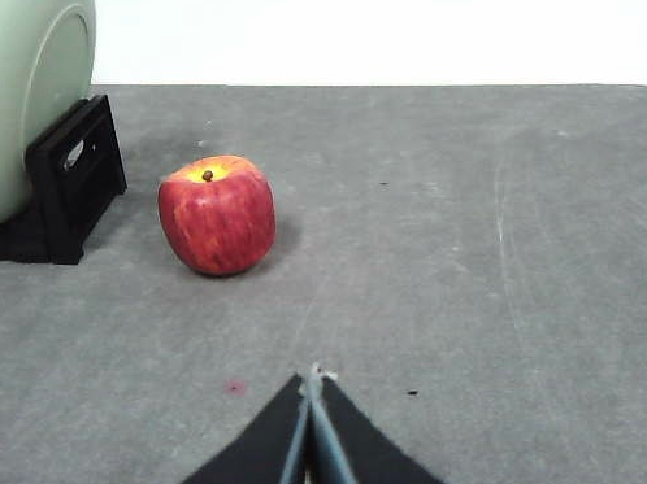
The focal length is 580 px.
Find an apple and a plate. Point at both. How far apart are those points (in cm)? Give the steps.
Apple: pixel (216, 204), depth: about 34.3 cm
Plate: pixel (22, 44), depth: about 31.8 cm
Gap across the image: about 13.0 cm
Depth gap = 34.3 - 31.8 = 2.5 cm
Distance = sqrt(gap across the image^2 + depth gap^2) = sqrt(13.0^2 + 2.5^2) = 13.2 cm
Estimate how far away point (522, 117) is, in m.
0.627
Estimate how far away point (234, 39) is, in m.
0.701
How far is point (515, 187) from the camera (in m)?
0.484
